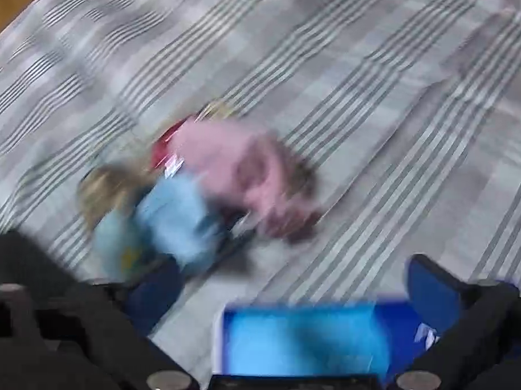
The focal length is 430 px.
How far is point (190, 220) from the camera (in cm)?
26.8
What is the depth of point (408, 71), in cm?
39.6
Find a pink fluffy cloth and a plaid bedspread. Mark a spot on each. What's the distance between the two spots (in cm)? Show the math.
Pink fluffy cloth: at (239, 165), depth ≈ 28.1 cm
Plaid bedspread: at (508, 88), depth ≈ 36.8 cm
Difference across the image ≈ 25.0 cm
Depth difference = 36.8 - 28.1 = 8.7 cm
Total distance = √(difference across the image² + depth difference²) = √(25.0² + 8.7²) = 26.5 cm
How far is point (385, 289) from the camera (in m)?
0.264
